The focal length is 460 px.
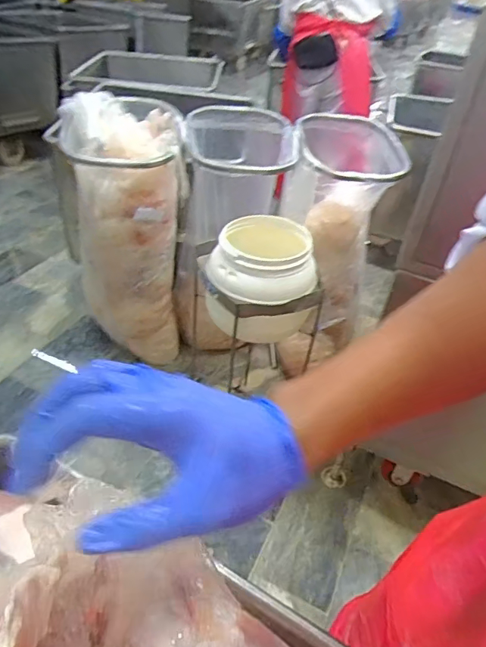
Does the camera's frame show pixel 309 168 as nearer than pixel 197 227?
Yes

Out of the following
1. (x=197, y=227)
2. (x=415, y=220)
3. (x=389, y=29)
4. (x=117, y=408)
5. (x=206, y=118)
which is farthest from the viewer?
(x=389, y=29)

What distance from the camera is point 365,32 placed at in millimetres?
2060

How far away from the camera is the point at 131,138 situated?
1.233 m

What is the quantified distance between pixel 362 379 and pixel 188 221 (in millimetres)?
1365

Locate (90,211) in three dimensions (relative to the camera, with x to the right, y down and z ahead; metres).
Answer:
(-0.412, -0.304, 1.253)

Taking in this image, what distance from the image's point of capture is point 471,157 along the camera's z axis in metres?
0.761

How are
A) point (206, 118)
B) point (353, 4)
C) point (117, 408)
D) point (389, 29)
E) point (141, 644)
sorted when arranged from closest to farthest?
point (117, 408) < point (141, 644) < point (206, 118) < point (353, 4) < point (389, 29)

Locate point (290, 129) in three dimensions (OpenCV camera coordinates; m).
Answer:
(0.135, -0.555, 1.326)

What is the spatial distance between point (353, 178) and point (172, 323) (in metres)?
0.751

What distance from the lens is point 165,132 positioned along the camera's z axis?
127.5 cm

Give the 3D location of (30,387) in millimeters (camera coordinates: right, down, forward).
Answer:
(-707, 213, 1544)

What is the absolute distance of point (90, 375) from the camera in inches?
9.70

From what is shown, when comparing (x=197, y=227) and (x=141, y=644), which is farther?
(x=197, y=227)

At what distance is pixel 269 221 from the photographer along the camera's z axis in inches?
46.18

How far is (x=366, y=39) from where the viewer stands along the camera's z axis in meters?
2.057

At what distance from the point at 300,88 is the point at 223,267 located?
1.395m

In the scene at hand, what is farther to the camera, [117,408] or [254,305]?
[254,305]

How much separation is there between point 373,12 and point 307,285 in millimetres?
1718

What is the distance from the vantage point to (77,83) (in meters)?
2.130

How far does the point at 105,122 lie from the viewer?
123.6 cm

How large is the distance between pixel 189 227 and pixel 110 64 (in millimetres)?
1437

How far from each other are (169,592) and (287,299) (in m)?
0.808
